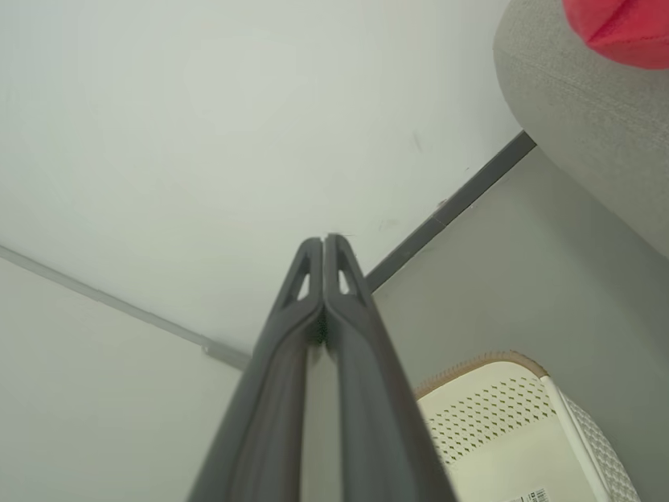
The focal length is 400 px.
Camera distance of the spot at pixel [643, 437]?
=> That's 18.1 in.
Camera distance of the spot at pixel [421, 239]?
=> That's 35.9 in.
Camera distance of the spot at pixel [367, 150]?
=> That's 30.8 in.
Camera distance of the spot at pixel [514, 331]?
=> That's 25.5 in.
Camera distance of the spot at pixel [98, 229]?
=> That's 33.2 in.
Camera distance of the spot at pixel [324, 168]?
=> That's 31.4 in.
